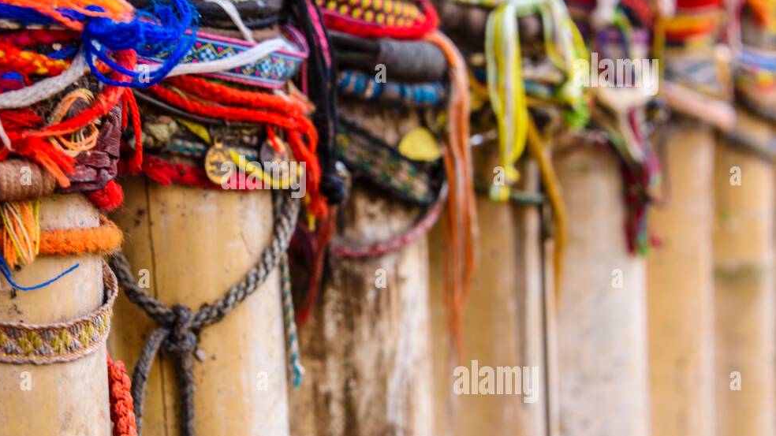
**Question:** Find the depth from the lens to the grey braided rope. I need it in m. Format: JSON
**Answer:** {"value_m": 0.797}

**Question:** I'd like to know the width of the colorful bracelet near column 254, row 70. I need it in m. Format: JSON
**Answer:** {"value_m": 0.017}

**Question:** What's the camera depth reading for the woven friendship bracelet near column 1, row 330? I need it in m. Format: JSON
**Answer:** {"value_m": 0.679}

